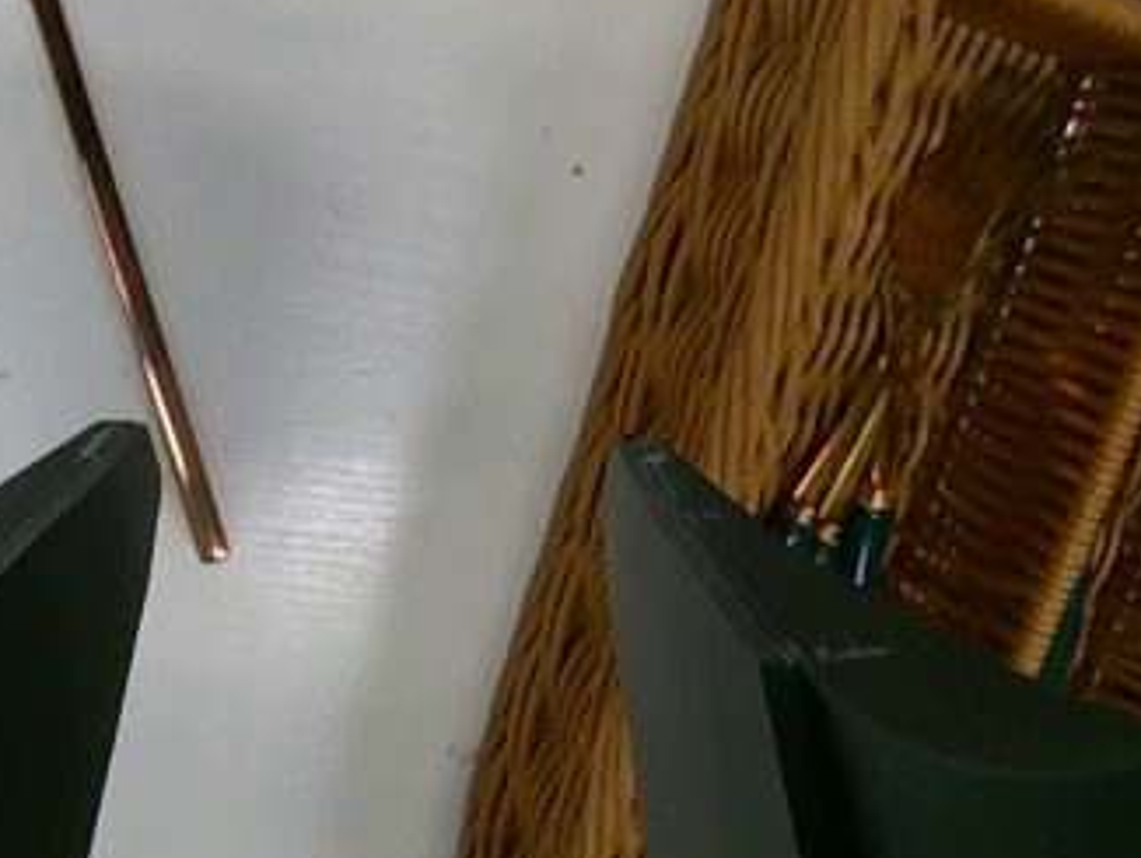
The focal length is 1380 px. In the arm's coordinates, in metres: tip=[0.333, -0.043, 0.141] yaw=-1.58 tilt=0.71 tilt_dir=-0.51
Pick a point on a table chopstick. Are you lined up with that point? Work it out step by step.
Table chopstick: at (78, 113)
Where the gripper would land if it went straight down: (141, 221)
Error right in the image ≈ -0.011 m
Error up in the image ≈ 0.022 m
Image right, in the arm's axes = (cos(yaw), sin(yaw)) = (cos(-1.58), sin(-1.58)) = (-0.009, -1.000)
Image up, in the arm's axes = (-sin(yaw), cos(yaw)) = (1.000, -0.009)
Move = error right × image right + error up × image up = -0.011 × (-0.009, -1.000) + 0.022 × (1.000, -0.009) = (0.022, 0.011) m
New position = tip + move = (0.333, -0.043) + (0.022, 0.011) = (0.355, -0.032) m
Length of the move = √(0.022² + 0.011²) = 0.025 m
Lined up (within 0.02 m)? 0.025 ≥ 0.02, so no
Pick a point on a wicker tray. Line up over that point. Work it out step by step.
Wicker tray: at (771, 155)
Where the gripper would land if it went straight down: (141, 221)
Error right in the image ≈ 0.111 m
Error up in the image ≈ 0.013 m
Image right, in the arm's axes = (cos(yaw), sin(yaw)) = (cos(-1.58), sin(-1.58)) = (-0.009, -1.000)
Image up, in the arm's axes = (-sin(yaw), cos(yaw)) = (1.000, -0.009)
Move = error right × image right + error up × image up = 0.111 × (-0.009, -1.000) + 0.013 × (1.000, -0.009) = (0.012, -0.111) m
New position = tip + move = (0.333, -0.043) + (0.012, -0.111) = (0.345, -0.154) m
Length of the move = √(0.012² + (-0.111)²) = 0.112 m
Lined up before the move (within 0.02 m)? 0.112 ≥ 0.02, so no
